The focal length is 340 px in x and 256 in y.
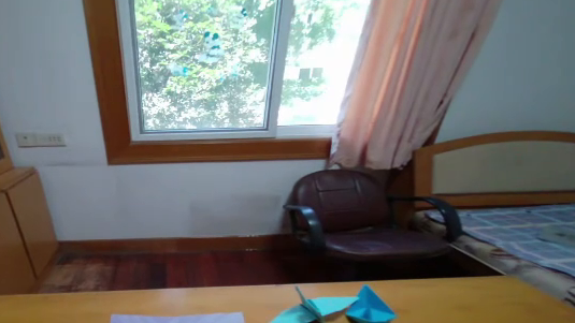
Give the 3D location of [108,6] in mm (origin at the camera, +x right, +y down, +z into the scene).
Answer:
(-723, -854, 1404)

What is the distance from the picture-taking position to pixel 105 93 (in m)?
1.496

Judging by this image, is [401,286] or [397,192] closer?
[401,286]

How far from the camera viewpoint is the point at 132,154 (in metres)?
1.622

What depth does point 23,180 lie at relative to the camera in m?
1.303

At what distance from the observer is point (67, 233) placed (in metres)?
1.606

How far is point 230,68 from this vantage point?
638.7 centimetres

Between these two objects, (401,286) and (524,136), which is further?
(524,136)

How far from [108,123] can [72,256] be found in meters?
1.014

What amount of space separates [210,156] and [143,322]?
139.3 centimetres

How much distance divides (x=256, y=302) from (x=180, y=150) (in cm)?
132.9

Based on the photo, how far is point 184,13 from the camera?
550.2 cm

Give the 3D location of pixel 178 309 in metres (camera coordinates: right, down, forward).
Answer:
(-0.161, 0.313, 0.475)

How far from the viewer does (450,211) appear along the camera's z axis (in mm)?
1616

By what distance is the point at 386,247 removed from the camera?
4.896 ft

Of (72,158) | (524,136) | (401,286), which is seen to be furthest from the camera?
(524,136)

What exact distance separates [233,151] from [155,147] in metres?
0.404

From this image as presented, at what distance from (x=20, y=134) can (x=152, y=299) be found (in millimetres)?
1501

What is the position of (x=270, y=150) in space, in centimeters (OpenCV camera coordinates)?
(-9.0, -7.3, 184.5)

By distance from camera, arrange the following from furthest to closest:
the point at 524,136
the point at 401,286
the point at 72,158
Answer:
the point at 524,136
the point at 72,158
the point at 401,286

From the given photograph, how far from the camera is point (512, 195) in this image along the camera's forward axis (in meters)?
2.126

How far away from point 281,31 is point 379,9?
374 millimetres
